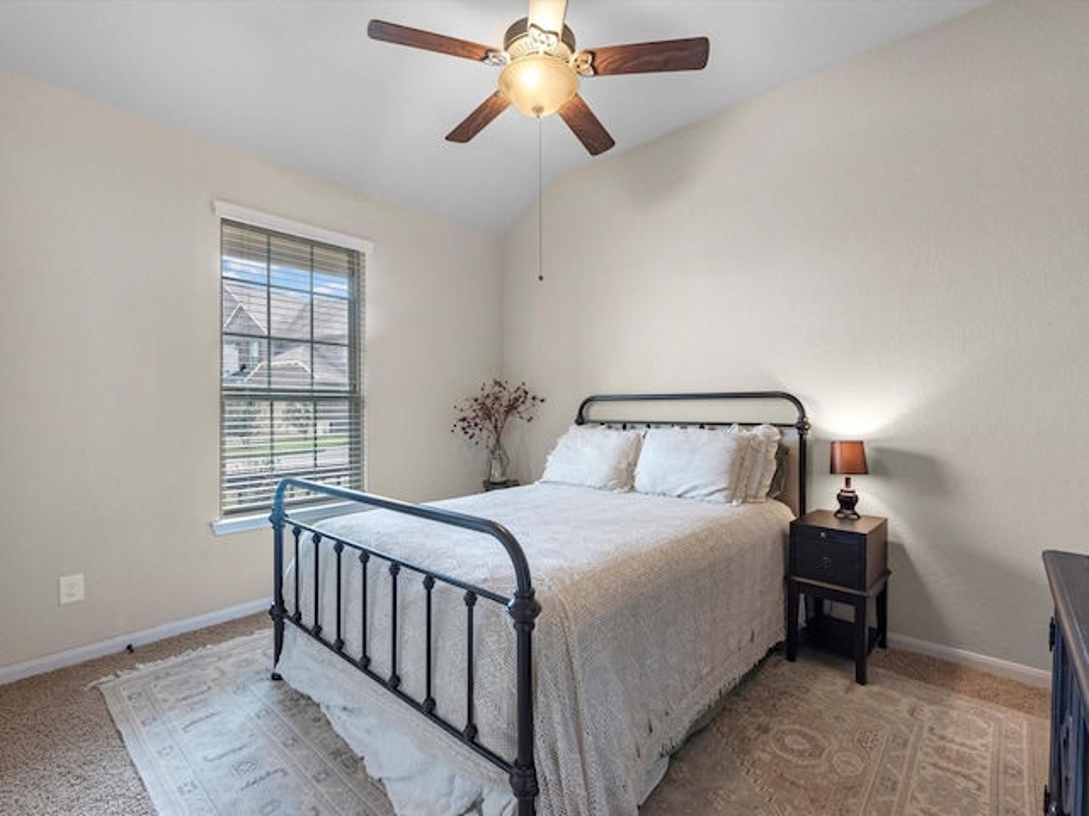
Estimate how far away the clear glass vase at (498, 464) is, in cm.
419.5
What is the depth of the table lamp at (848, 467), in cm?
251.0
